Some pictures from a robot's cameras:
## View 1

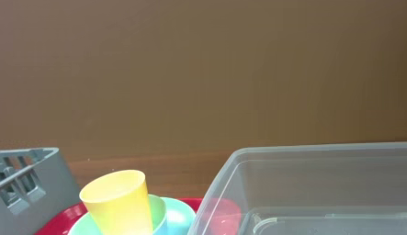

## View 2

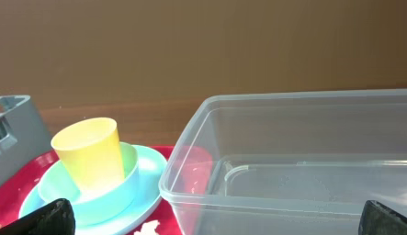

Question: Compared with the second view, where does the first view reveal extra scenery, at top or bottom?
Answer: top

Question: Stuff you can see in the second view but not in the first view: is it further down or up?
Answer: down

